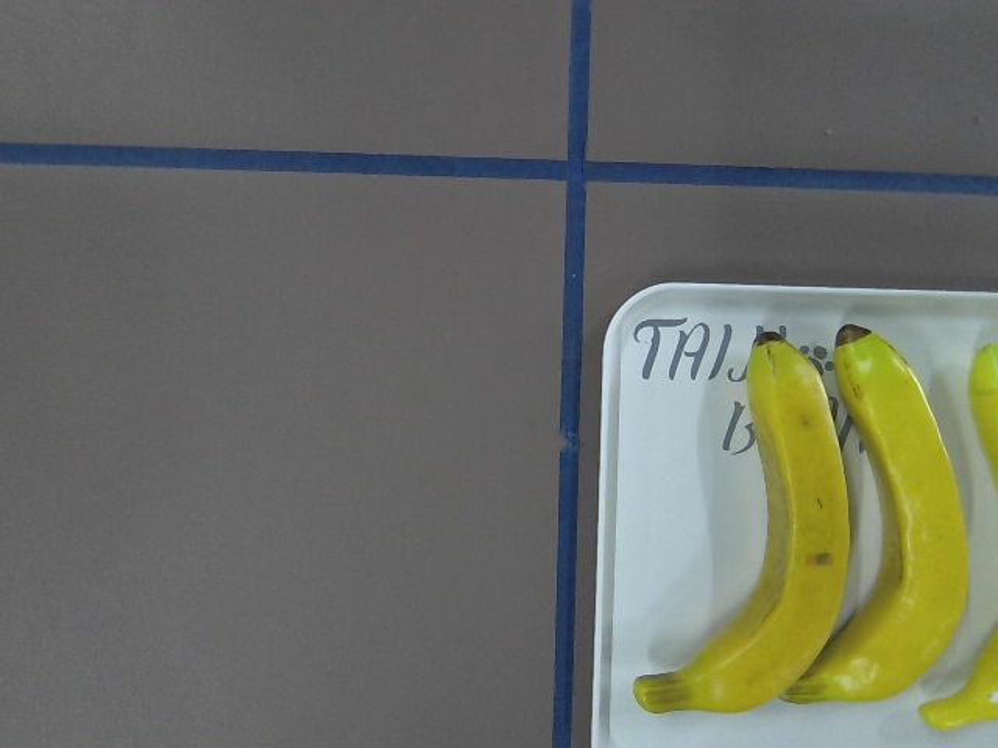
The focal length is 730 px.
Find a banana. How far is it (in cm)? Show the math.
Pixel: (782, 630)
Edges: (714, 711), (826, 393)
Span in the image = √((826 − 714)² + (711 − 393)²) = 337 px
Actual span ≈ 16.3 cm
Distance from the camera = focal length × actual span / span in the image = 730 × 16.3 / 337 = 35.3 cm
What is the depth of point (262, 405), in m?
0.362
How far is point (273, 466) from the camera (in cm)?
36.4
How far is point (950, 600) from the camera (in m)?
0.352
